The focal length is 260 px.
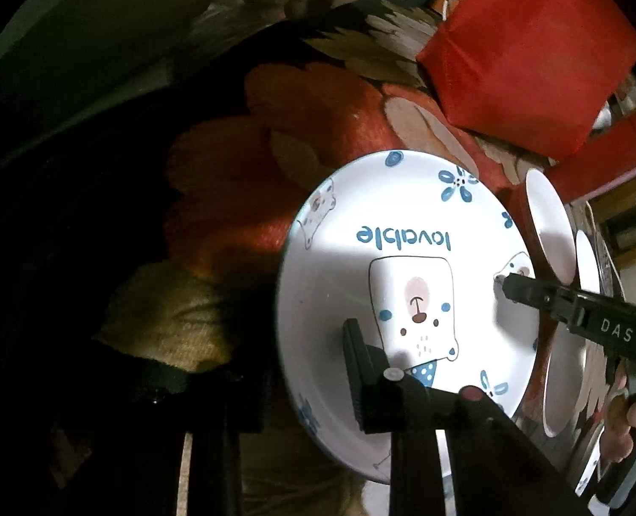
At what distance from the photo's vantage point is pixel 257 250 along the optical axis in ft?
0.45

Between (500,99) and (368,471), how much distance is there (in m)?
0.30

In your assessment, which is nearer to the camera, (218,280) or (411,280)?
(218,280)

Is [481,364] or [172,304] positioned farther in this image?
[481,364]

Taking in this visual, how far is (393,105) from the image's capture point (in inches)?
7.93

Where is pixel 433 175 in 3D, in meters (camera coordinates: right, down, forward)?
(0.073, -0.052, 0.147)

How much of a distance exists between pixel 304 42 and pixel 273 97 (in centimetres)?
10.4

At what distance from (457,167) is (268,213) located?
121mm

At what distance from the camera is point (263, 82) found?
0.545 ft

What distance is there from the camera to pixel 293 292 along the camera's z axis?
10.9 cm

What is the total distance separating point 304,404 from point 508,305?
160 millimetres

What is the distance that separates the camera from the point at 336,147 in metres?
0.17

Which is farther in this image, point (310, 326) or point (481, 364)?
point (481, 364)

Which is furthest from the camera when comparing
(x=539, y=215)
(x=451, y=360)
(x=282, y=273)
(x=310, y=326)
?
(x=539, y=215)

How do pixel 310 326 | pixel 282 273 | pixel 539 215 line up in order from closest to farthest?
pixel 282 273 < pixel 310 326 < pixel 539 215

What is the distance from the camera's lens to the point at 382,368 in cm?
8.6

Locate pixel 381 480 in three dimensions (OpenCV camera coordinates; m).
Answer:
(0.028, 0.097, 0.081)

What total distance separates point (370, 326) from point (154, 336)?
0.11m

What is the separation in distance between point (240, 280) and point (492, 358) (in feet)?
0.57

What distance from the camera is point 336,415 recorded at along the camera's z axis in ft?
0.35

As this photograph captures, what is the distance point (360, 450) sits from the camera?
0.318ft

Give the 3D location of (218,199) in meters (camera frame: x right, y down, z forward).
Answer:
(-0.055, -0.033, 0.136)

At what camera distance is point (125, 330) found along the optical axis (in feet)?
0.34
